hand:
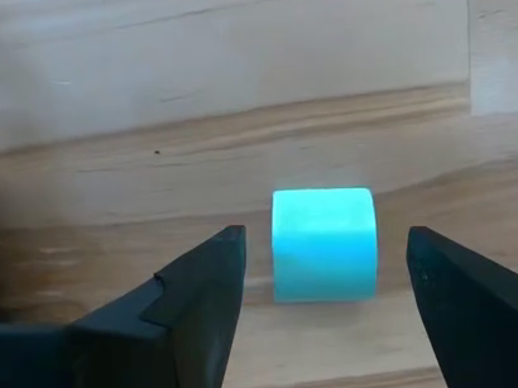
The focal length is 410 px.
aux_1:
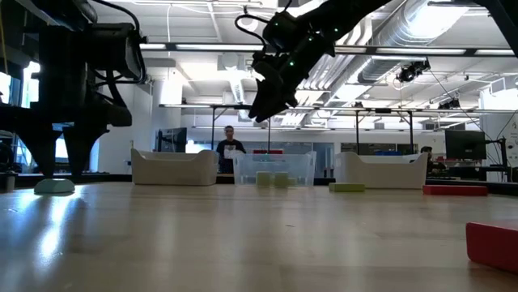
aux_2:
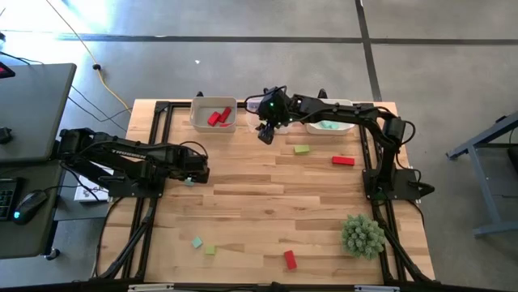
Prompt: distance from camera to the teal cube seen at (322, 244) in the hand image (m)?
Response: 0.110

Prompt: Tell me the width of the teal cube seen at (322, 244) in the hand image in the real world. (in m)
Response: 0.028

